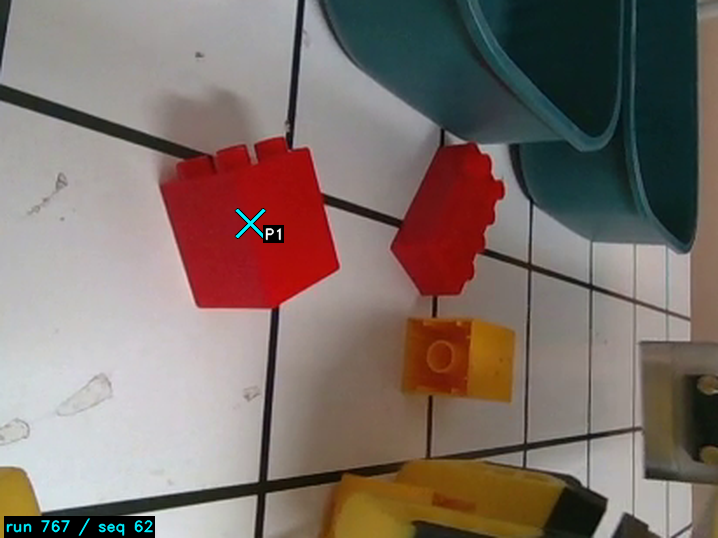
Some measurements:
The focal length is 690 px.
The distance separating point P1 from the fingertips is 102mm.
